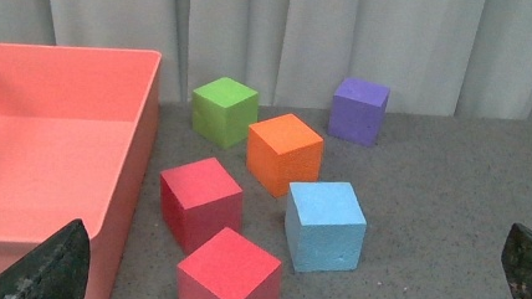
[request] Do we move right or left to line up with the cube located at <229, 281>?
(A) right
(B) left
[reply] (B) left
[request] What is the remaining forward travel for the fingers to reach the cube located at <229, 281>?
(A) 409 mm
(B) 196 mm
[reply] (B) 196 mm
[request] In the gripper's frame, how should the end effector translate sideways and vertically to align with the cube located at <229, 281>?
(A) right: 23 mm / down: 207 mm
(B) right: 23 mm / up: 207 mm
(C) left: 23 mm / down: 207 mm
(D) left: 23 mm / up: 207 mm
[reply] (C) left: 23 mm / down: 207 mm
